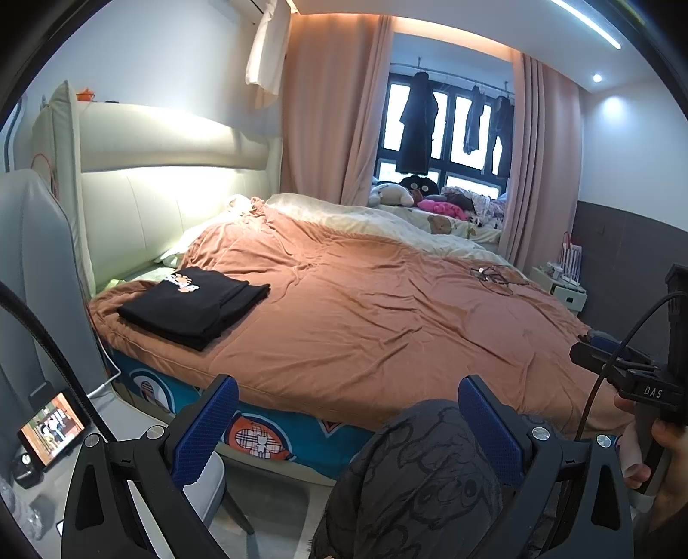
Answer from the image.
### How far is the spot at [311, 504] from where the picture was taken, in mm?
approximately 524 mm

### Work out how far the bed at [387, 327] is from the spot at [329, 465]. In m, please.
approximately 0.341 m

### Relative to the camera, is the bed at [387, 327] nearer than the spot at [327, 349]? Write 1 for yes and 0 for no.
0

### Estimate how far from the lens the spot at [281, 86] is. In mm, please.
approximately 1466 mm

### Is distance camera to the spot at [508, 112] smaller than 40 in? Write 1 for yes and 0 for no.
0

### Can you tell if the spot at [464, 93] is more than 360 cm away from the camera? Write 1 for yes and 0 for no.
0

